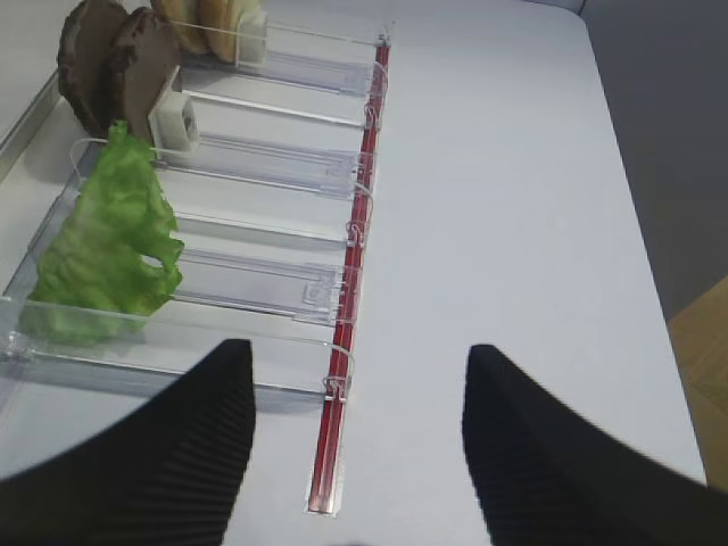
The range from the camera to the surface at (342, 352) is 12.9 in.
The surface at (331, 292) has a depth from the camera of 14.3 in.
The camera is separated from the surface at (430, 466) by 12.3 in.
distance from the surface at (342, 352) to the surface at (8, 213) is roughly 9.6 in
Behind the surface at (705, 152), at a greater camera distance, sits the surface at (700, 389), by 24.7 in.
Measured point to point, the surface at (430, 466) and the surface at (561, 67) are 16.9 in apart.
The surface at (561, 67) sits 22.2 in from the camera.
